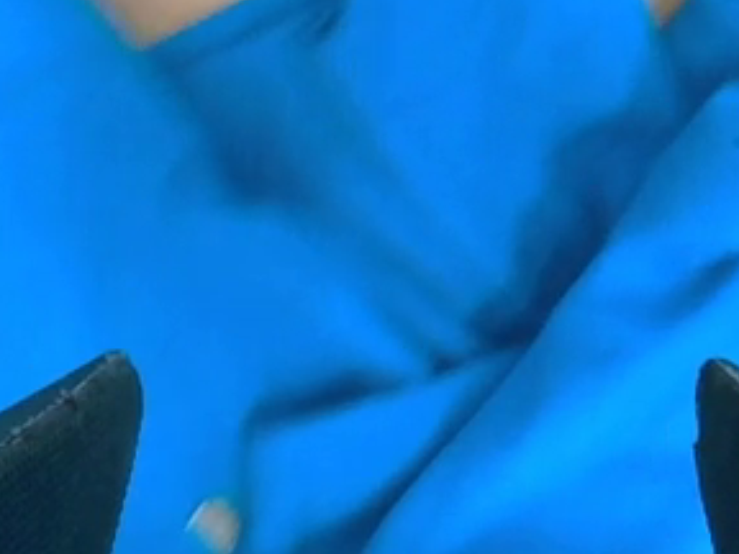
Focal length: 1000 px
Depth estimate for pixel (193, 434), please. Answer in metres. roughly 0.251 metres
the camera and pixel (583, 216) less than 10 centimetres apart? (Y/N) N
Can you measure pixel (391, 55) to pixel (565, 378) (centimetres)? roughly 8.7 centimetres
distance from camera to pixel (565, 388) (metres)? roughly 0.238 metres
